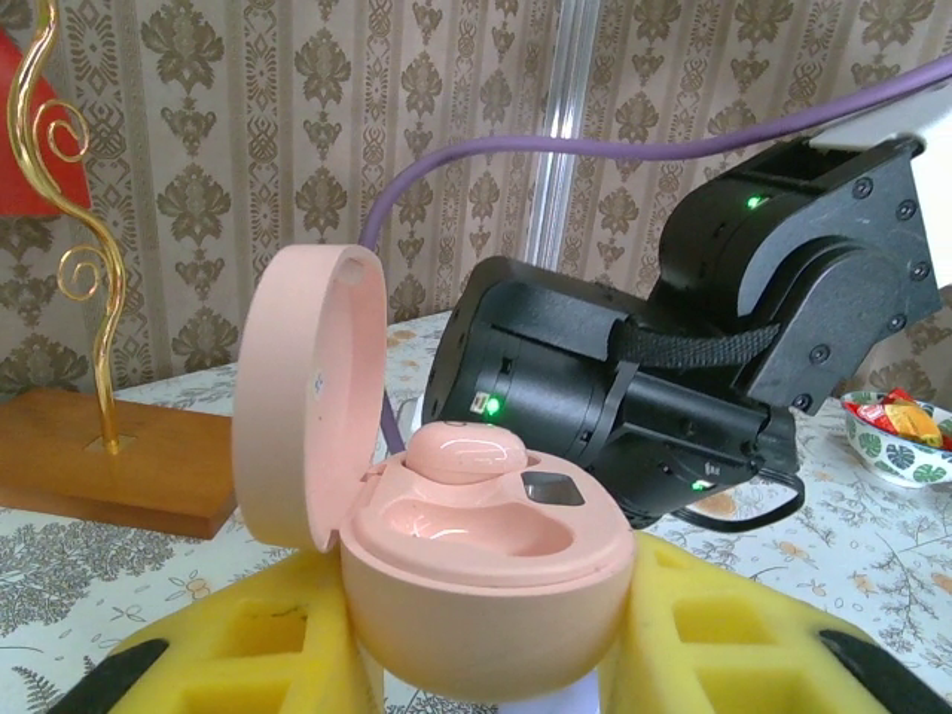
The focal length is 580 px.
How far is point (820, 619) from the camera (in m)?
0.063
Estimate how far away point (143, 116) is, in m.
0.484
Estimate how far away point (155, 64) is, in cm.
47.9
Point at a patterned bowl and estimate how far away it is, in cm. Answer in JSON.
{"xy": [911, 464], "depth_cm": 49.5}
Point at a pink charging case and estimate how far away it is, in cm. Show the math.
Pixel: (487, 554)
Endpoints: (246, 326), (585, 672)
Apparent span = √((585 − 246)² + (672 − 326)²) = 484 px
Actual span ≈ 5.5 cm
Depth = focal length × actual span ÷ apparent span = 580 × 5.5 ÷ 484 = 6.6 cm
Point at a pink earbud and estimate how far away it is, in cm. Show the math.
Pixel: (451, 452)
Endpoints: (406, 453), (525, 453)
Apparent span = 525 − 406 = 119 px
Actual span ≈ 1.9 cm
Depth = focal length × actual span ÷ apparent span = 580 × 1.9 ÷ 119 = 9.3 cm
